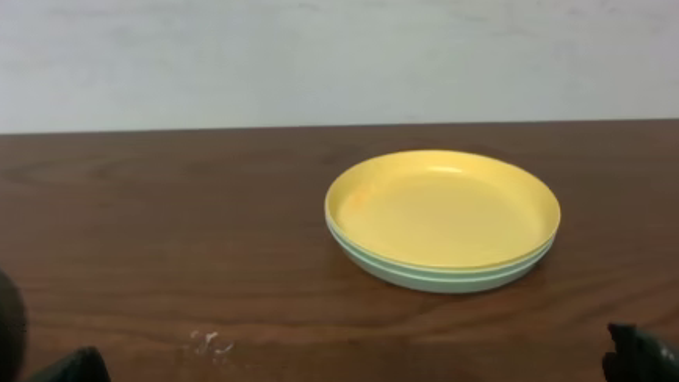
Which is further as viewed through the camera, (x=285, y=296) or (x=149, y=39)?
(x=149, y=39)

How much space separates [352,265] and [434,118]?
293 mm

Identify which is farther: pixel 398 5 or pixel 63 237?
pixel 398 5

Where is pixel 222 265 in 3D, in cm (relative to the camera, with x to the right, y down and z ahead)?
(-8.9, 5.7, 39.1)

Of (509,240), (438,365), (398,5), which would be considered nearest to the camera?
(438,365)

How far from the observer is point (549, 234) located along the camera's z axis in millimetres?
374

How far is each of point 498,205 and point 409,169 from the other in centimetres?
9.1

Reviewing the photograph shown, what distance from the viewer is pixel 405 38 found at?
0.571m

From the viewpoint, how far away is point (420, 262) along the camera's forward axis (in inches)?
15.06

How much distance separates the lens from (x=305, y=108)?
611 mm

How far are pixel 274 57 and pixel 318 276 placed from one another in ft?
0.987

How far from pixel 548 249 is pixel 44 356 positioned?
34.9cm

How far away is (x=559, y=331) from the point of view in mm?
323

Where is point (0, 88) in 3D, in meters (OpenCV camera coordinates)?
(-0.395, -0.120, 0.592)

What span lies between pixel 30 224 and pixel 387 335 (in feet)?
1.085

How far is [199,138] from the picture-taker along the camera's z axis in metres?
0.594

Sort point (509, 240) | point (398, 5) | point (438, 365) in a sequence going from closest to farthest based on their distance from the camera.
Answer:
point (438, 365), point (509, 240), point (398, 5)

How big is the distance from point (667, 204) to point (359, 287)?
30.0 cm

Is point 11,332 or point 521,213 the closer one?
point 11,332

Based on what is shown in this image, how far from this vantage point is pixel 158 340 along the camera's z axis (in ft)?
1.068

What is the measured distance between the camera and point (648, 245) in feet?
1.310

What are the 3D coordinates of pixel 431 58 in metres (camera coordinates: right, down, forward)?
(0.105, -0.152, 0.583)

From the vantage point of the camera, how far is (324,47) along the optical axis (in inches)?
22.63
